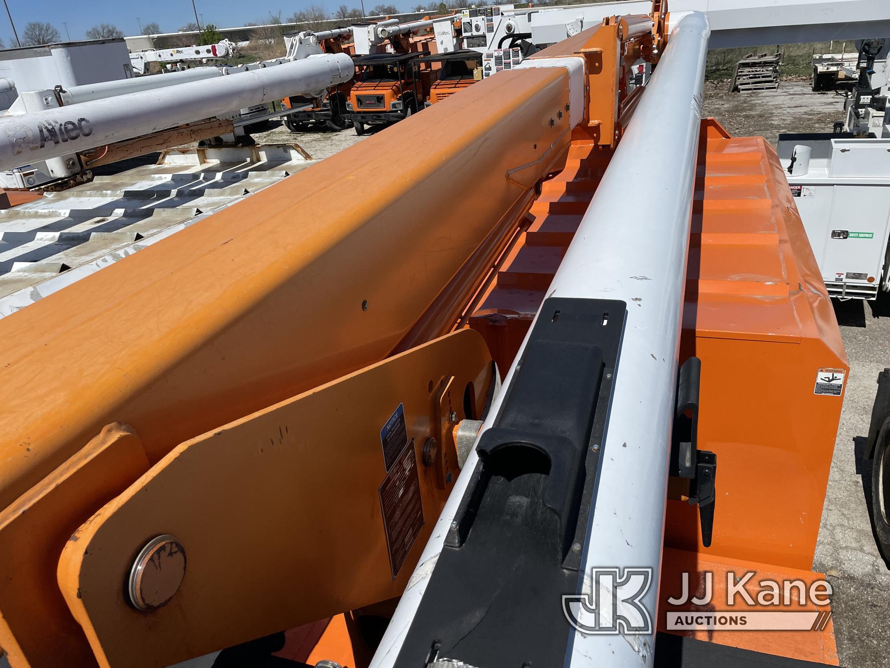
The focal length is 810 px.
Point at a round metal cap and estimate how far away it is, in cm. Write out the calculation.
Position in the image: (156, 572)
Edge pixels: (140, 609), (172, 537)
Span in the image = sqrt((172 - 140)**2 + (609 - 537)**2) = 79 px
True span ~ 9.0 cm
Distance from the camera = focal length * true span / span in the image = 810 * 9.0 / 79 = 92.3 cm
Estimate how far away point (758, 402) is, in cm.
132.1
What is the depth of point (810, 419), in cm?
130.7
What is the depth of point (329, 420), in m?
0.99
